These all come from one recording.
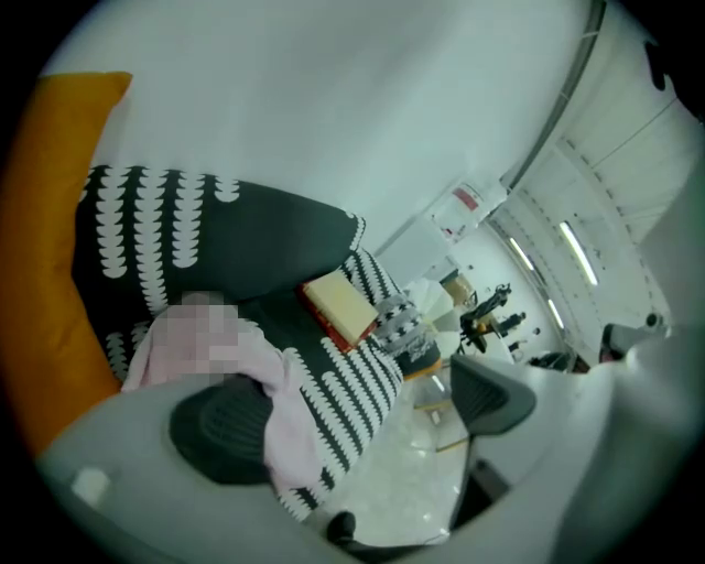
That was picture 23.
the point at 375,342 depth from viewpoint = 58.8 centimeters
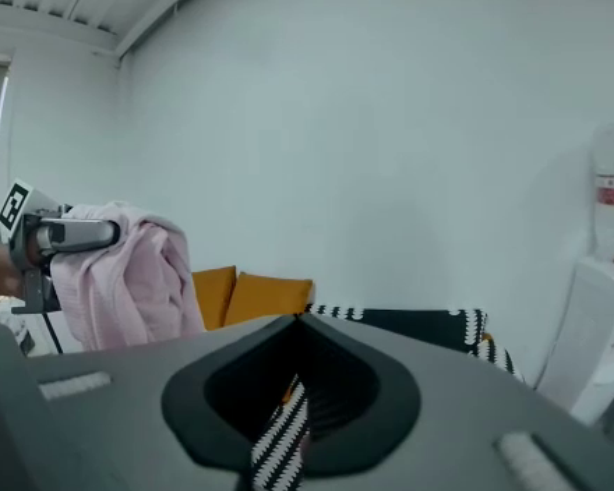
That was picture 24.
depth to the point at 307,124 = 91.5 centimeters
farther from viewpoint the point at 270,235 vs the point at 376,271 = The point at 270,235
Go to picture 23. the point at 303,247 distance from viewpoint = 48.5 centimeters
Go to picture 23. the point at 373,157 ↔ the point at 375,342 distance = 66.7 centimeters
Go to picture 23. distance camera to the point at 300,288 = 52.5 centimeters
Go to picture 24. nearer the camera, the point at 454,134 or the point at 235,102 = The point at 454,134
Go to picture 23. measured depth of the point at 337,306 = 50.3 centimeters
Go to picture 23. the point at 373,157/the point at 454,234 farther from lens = The point at 454,234
